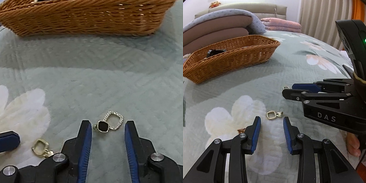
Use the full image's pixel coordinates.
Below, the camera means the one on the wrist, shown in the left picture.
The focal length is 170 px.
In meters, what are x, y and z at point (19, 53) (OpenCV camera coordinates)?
(-0.107, -0.054, 0.228)

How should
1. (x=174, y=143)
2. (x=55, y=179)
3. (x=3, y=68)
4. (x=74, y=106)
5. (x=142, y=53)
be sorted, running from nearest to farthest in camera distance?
(x=55, y=179) < (x=174, y=143) < (x=74, y=106) < (x=142, y=53) < (x=3, y=68)

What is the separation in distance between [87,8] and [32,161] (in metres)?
0.158

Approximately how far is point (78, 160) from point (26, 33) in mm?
232

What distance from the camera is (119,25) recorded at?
184 millimetres

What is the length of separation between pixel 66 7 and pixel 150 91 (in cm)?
12.2

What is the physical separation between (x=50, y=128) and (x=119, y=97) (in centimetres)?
6.6

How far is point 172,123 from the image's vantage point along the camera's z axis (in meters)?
0.117

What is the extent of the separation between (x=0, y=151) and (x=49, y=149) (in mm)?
45

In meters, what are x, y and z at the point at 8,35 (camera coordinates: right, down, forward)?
(-0.162, -0.103, 0.281)

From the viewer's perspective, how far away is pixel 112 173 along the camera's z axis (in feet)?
0.348

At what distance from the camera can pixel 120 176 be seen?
103mm

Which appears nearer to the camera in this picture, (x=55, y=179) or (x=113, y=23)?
(x=55, y=179)

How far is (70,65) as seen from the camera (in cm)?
18.4

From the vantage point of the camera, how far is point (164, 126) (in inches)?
4.64

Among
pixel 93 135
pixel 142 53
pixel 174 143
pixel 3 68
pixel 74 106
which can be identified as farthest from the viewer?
pixel 3 68

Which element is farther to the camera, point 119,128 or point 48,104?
point 48,104

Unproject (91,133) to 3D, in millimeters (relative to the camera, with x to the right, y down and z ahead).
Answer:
(0, 33, 129)

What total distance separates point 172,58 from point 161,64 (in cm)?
1.7

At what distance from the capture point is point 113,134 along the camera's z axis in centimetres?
12.4

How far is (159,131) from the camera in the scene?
11.7cm

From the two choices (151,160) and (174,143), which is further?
(174,143)

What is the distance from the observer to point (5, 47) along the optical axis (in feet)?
0.827
